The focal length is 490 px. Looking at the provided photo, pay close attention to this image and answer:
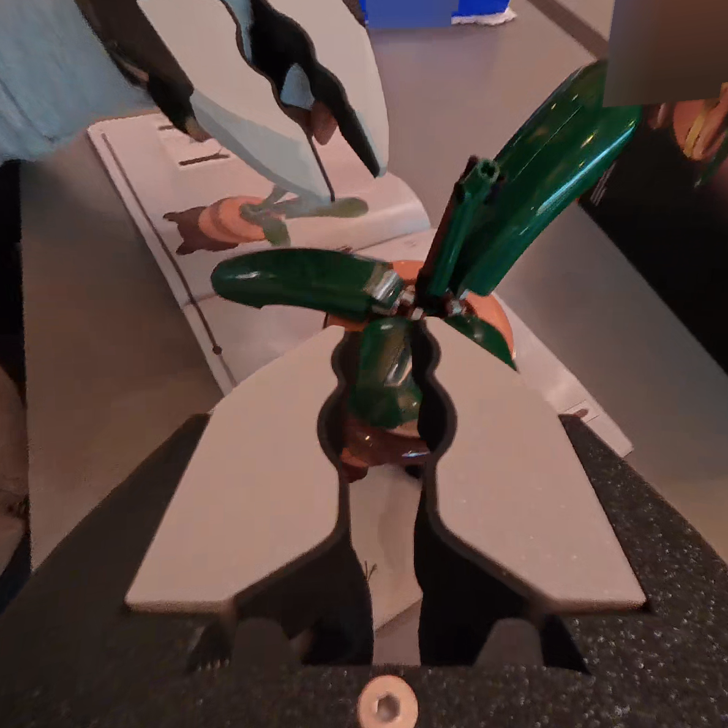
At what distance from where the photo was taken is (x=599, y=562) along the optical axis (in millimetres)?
65

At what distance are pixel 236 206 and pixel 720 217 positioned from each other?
0.985 ft

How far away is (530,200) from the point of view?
0.157m

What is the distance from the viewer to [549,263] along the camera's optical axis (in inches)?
13.36

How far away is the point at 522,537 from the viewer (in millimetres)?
69

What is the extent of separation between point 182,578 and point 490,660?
0.040m

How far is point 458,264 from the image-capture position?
0.572ft

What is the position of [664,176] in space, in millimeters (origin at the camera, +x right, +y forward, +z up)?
(194, 303, 119)

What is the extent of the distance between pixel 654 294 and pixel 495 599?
333 mm

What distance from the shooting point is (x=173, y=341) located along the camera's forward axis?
275mm

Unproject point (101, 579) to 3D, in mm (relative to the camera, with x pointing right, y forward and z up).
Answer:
(-34, 67, -28)

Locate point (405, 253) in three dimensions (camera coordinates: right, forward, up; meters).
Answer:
(0.031, 0.330, 0.074)

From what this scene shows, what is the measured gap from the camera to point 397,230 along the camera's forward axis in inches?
13.42

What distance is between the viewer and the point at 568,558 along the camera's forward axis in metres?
0.066

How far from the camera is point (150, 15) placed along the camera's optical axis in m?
0.176
